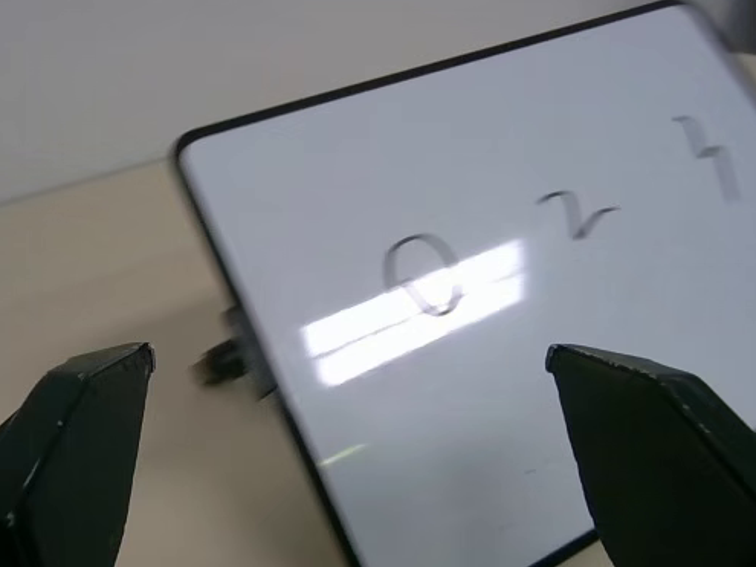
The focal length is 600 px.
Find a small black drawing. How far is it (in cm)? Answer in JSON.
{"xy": [717, 153], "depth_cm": 26.1}
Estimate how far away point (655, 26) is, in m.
0.28
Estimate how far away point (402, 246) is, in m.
0.22
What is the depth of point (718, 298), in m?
0.24
